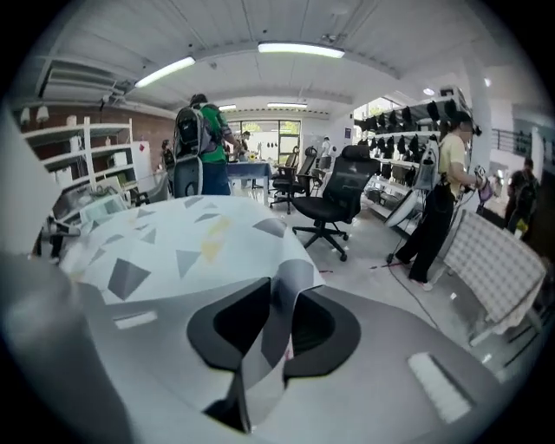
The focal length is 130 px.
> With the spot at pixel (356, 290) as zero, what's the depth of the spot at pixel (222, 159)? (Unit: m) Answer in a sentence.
Measured from the camera, the spot at pixel (222, 159) sits behind the spot at pixel (356, 290) by 0.224 metres.
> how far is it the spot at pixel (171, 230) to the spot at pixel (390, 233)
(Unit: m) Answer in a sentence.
In the real scene, the spot at pixel (171, 230) and the spot at pixel (390, 233) are separated by 2.284 metres, point to point.
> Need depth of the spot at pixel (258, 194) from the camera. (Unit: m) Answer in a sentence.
The spot at pixel (258, 194) sits 3.368 metres from the camera.
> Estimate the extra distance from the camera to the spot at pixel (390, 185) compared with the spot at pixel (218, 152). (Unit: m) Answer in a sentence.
The distance from the camera to the spot at pixel (390, 185) minus the distance to the spot at pixel (218, 152) comes out to 0.591 metres.
